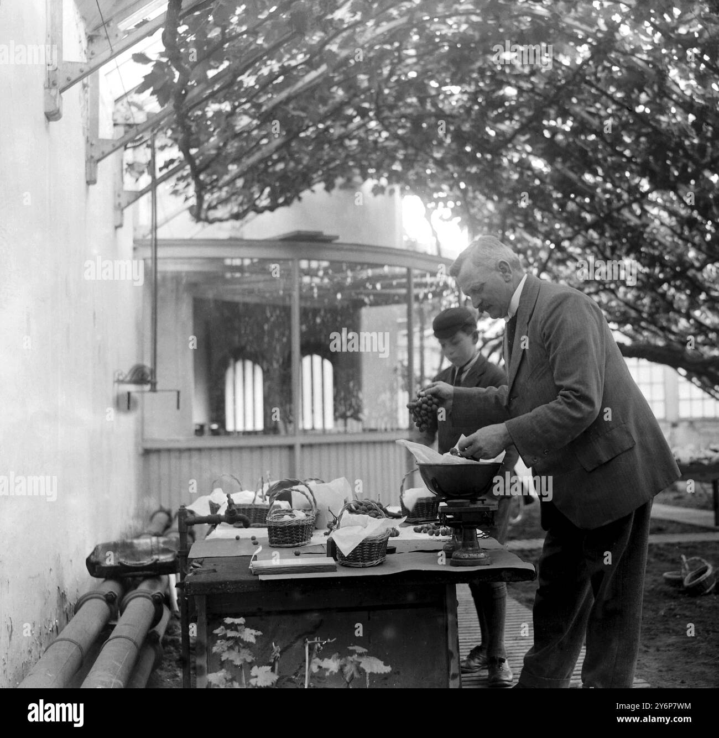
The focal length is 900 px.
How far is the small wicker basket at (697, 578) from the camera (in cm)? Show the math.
Edges: (699, 557), (699, 595)
Actual size ~ 30.6 cm
Size in pixels = 595 - 557 = 38 px
Distance from the camera = focal length * actual size / size in pixels = 900 * 30.6 / 38 = 724.7 cm
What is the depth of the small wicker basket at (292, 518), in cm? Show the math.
Edges: (292, 479), (291, 547)
Actual size ~ 27.6 cm
Size in pixels = sqrt((292 - 291)**2 + (547 - 479)**2) = 68 px
Distance from the camera = focal length * actual size / size in pixels = 900 * 27.6 / 68 = 365.3 cm
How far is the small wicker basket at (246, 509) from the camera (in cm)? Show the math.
Edges: (209, 501), (266, 520)
Actual size ~ 29.9 cm
Size in pixels = sqrt((266 - 209)**2 + (520 - 501)**2) = 60 px
Distance from the camera = focal length * actual size / size in pixels = 900 * 29.9 / 60 = 448.5 cm
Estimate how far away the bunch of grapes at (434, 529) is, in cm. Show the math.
Edges: (412, 529), (450, 529)
Actual size ~ 16.3 cm
Size in pixels = 450 - 412 = 38 px
Distance from the camera = focal length * actual size / size in pixels = 900 * 16.3 / 38 = 386.1 cm
